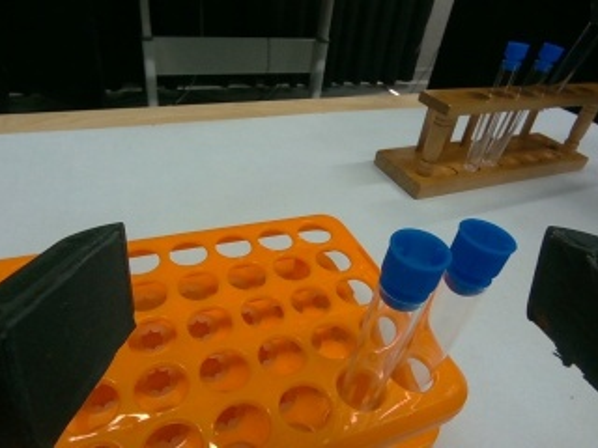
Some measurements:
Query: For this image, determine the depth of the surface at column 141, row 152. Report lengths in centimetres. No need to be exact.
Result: 37 cm
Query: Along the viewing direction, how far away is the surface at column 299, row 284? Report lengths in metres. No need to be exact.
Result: 0.19 m
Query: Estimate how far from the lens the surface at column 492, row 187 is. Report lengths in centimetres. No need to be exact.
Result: 40 cm
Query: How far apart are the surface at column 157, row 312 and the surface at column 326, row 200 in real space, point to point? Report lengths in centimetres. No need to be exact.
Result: 20 cm
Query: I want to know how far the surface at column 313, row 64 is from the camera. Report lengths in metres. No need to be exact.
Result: 1.87 m
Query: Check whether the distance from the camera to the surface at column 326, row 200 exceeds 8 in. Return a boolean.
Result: true
